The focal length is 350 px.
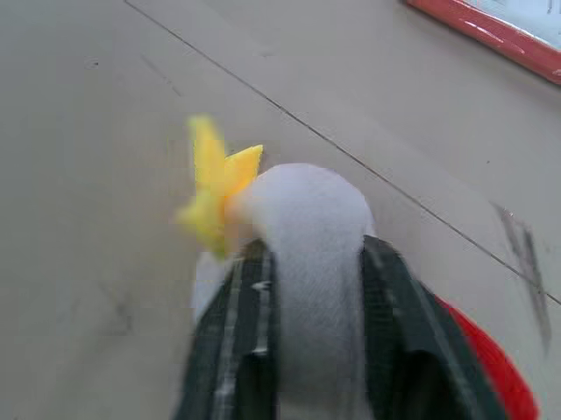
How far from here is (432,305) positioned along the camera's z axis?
6.4cm

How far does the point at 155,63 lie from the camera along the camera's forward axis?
142 mm

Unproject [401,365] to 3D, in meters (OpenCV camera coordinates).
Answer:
(0.022, 0.027, 0.060)

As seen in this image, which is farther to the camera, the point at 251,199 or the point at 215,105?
the point at 215,105

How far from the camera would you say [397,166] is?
15.6 centimetres

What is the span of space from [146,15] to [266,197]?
0.385 feet

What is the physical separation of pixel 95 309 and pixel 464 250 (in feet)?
0.464

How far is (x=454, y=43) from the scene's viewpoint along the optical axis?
20.6 cm

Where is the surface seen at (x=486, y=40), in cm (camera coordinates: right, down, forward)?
(12.3, -9.9, 19.9)

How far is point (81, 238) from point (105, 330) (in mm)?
29

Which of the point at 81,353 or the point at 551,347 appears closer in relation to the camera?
the point at 81,353

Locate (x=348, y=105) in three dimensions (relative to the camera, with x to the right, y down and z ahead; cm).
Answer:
(3.5, -5.0, 16.4)

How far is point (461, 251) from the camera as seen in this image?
0.145m

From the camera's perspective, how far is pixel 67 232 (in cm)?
10.7

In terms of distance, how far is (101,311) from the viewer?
0.101 m

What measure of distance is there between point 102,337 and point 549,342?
16.7 cm

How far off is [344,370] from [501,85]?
0.702ft

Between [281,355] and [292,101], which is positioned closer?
[281,355]

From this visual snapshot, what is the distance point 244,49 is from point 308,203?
0.106 m

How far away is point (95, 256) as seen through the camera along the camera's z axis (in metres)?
0.106

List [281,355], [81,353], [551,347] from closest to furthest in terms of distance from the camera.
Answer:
[281,355]
[81,353]
[551,347]

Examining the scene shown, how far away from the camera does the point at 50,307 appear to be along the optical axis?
3.92 inches

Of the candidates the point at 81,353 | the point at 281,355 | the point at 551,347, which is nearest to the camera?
the point at 281,355
